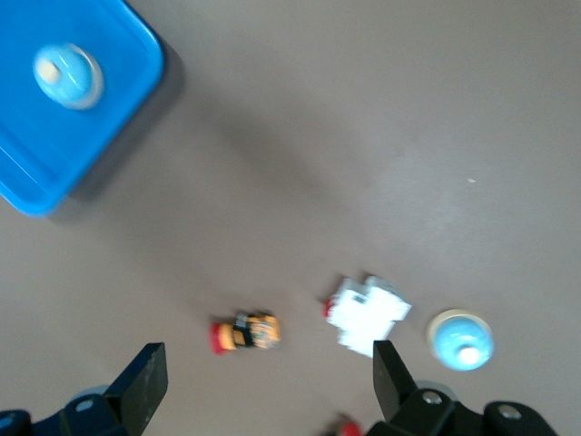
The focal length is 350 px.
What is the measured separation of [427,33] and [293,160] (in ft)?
0.60

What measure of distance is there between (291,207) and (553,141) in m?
0.27

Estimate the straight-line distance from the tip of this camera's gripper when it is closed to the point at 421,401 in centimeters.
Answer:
7.8

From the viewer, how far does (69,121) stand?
16.15 inches

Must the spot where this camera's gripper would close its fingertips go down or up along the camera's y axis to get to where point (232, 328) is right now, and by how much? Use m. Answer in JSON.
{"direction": "down", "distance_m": 0.069}

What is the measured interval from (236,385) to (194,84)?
1.227 feet

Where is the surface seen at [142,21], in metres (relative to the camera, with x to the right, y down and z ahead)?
(-0.150, -0.199, 0.349)

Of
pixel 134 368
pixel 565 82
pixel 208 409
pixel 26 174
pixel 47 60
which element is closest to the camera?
pixel 134 368

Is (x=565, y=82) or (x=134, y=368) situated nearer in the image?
(x=134, y=368)

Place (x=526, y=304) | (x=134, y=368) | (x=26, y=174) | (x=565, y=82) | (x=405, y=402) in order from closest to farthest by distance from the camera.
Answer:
(x=405, y=402)
(x=134, y=368)
(x=565, y=82)
(x=526, y=304)
(x=26, y=174)

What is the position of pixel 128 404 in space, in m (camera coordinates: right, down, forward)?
(-0.054, 0.061, 0.115)

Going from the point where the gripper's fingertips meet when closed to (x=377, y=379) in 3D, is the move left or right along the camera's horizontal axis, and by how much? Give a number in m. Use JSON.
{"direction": "right", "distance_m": 0.045}

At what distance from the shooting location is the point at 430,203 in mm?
375

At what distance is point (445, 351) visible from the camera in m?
0.38

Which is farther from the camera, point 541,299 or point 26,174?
point 26,174

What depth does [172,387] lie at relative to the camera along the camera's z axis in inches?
18.55

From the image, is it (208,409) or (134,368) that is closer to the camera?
(134,368)

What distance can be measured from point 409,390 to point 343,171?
289mm

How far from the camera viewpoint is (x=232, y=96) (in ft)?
1.25

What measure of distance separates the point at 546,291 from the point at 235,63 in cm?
41.6

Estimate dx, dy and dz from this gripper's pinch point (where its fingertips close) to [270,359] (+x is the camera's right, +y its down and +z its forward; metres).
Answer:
(-0.016, 0.116, 0.277)

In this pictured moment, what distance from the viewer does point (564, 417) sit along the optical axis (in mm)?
402

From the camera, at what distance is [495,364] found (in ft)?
1.32

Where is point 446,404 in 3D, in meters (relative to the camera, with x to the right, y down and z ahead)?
(0.044, 0.053, 0.100)

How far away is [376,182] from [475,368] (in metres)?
0.25

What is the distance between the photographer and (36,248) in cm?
45.6

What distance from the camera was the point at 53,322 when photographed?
1.567 feet
